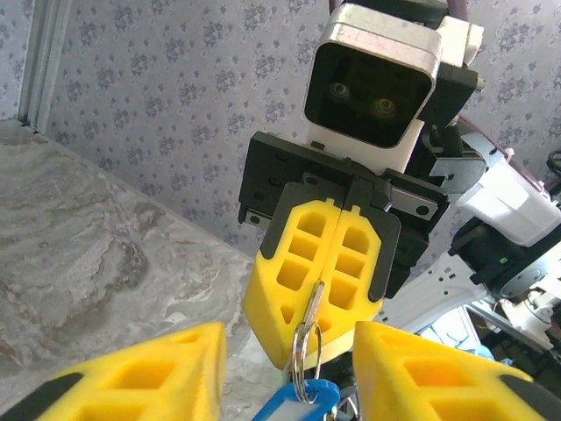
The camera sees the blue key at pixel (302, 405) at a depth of 4 in.
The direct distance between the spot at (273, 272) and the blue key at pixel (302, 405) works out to 2 in.
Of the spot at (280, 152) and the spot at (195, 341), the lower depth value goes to the spot at (195, 341).
